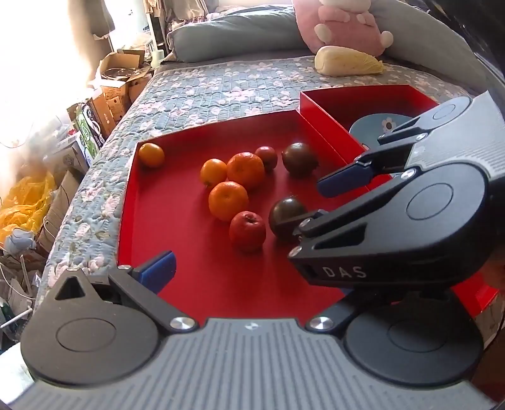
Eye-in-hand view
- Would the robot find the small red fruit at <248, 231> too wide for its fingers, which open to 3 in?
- No.
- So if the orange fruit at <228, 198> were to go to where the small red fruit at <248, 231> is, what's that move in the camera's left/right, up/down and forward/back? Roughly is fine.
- Right by 1 in; down by 1 in; back by 1 in.
